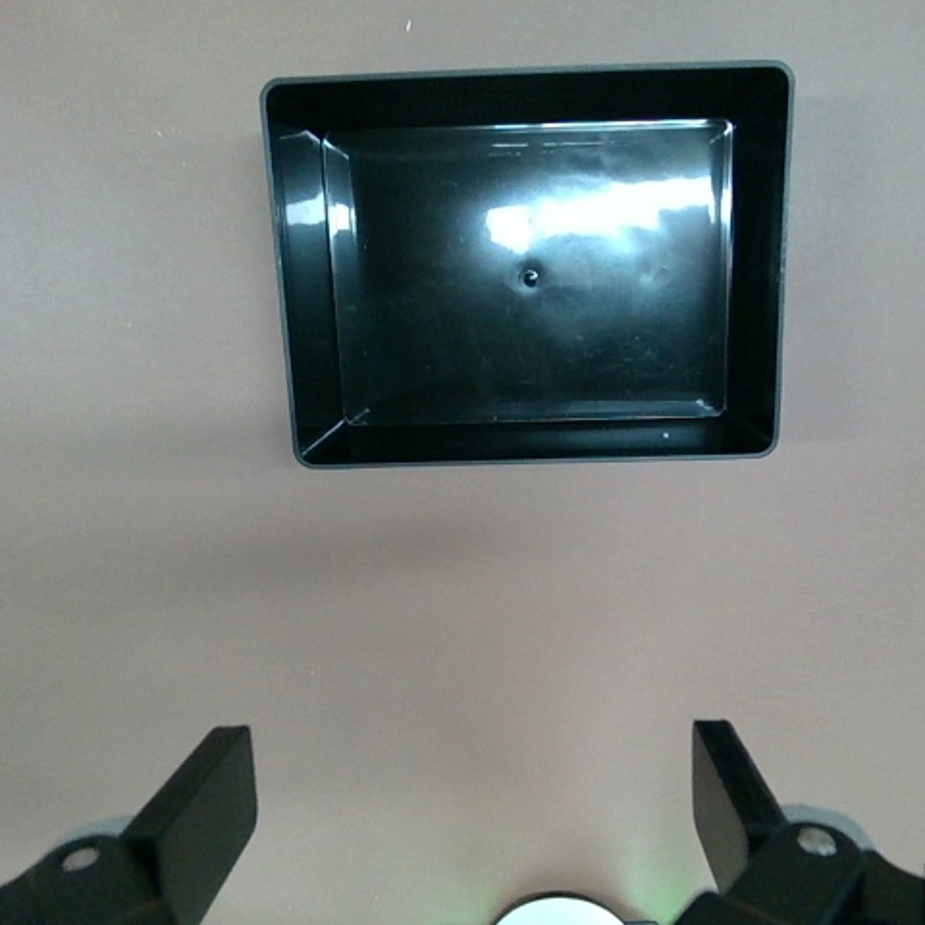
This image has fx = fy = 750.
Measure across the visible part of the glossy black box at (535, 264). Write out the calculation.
Real size ≈ 32.3 cm
Edges: (280, 270), (781, 259)
Size in pixels = √((781 − 280)² + (270 − 259)²) = 501 px
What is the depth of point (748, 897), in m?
0.090
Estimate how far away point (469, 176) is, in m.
0.553
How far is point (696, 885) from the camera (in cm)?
68.1
